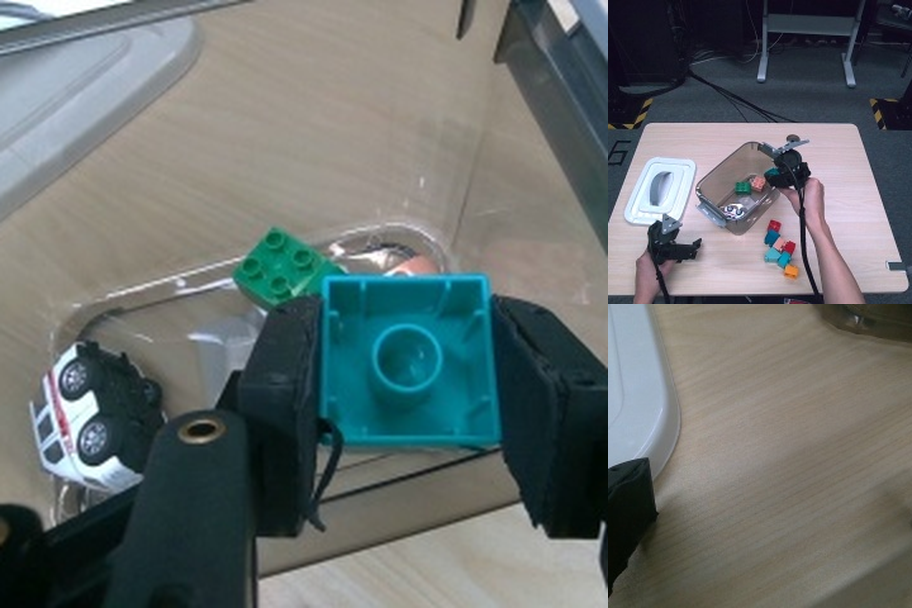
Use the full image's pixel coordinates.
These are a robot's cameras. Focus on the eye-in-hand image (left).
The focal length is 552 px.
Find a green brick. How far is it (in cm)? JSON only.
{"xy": [282, 266], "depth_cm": 24.8}
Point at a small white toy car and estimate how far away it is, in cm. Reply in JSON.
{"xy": [92, 414], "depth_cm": 19.8}
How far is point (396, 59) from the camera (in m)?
0.200
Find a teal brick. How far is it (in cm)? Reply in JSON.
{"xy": [408, 361], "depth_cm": 10.4}
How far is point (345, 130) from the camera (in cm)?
23.0
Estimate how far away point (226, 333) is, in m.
0.258
